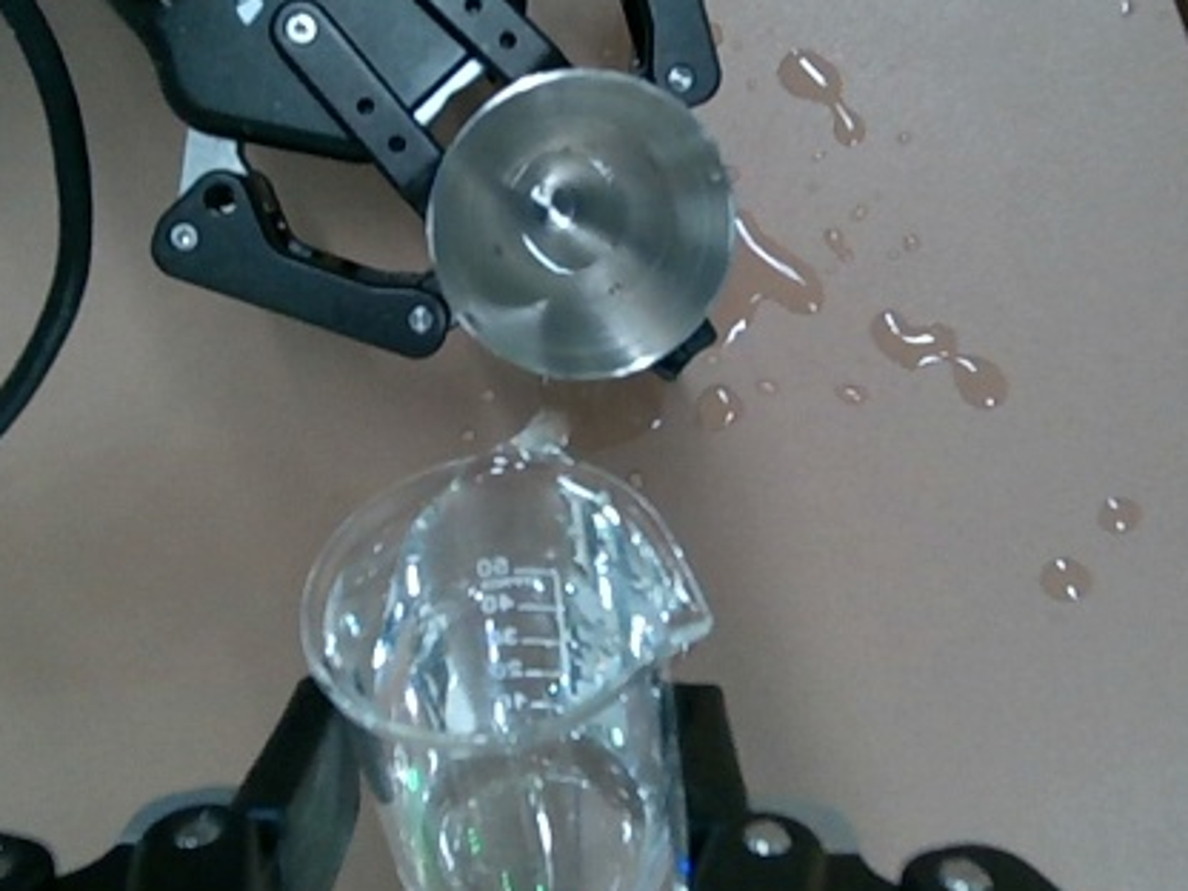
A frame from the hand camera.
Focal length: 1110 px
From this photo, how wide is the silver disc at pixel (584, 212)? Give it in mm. Looks like 37 mm.
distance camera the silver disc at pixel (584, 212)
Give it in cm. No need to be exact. 14 cm, roughly.
